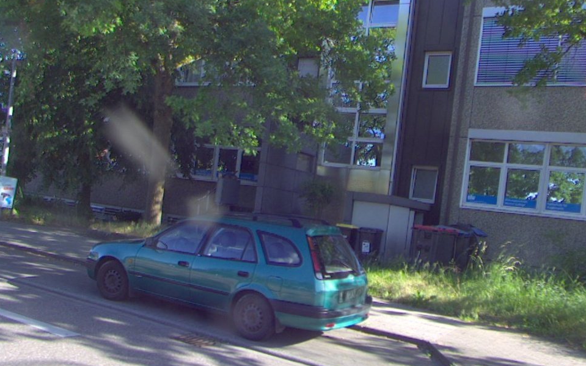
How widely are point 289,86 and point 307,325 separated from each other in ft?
14.9

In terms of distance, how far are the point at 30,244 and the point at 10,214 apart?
5510 millimetres

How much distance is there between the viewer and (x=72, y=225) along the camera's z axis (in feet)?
60.0

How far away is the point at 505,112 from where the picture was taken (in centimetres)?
1912

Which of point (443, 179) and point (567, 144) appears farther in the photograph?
point (443, 179)

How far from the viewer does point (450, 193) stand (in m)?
19.5

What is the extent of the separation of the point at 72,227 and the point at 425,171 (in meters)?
11.7

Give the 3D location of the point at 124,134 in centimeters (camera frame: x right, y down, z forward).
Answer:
(-572, -157, 2047)

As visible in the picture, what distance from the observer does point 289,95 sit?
11.0m

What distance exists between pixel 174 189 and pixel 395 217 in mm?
11345

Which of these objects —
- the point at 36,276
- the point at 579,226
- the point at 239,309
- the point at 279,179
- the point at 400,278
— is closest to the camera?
the point at 239,309

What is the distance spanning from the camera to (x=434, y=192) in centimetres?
2054

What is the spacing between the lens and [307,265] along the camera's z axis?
7.06 meters

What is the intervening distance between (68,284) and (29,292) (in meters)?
0.84

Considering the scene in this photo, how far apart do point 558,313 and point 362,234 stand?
735 centimetres

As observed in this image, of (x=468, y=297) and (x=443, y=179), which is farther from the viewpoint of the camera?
(x=443, y=179)

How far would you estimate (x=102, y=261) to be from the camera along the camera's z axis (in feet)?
28.5

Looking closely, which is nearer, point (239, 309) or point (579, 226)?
point (239, 309)

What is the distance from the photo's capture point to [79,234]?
15.7 m

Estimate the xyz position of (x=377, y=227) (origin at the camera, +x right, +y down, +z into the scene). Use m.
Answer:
(2.41, 1.23, 17.19)

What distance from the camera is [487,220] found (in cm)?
1901

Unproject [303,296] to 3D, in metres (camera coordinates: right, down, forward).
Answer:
(0.11, 1.26, 6.94)

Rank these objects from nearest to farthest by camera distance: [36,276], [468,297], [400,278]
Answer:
[36,276] → [468,297] → [400,278]
